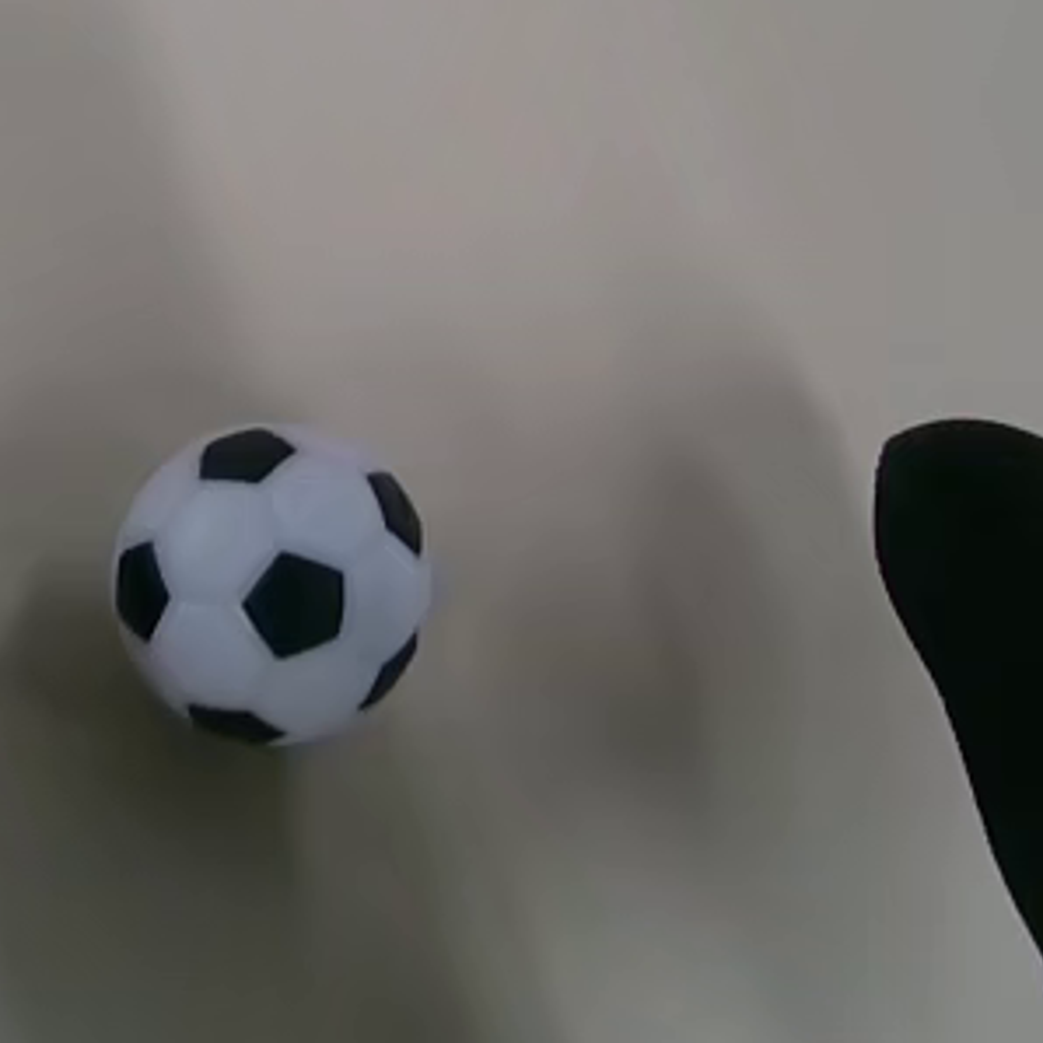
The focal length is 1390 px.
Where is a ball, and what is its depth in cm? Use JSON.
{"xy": [271, 579], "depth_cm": 9.6}
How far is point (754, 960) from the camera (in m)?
0.103
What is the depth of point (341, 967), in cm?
10.2
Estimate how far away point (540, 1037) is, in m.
0.101
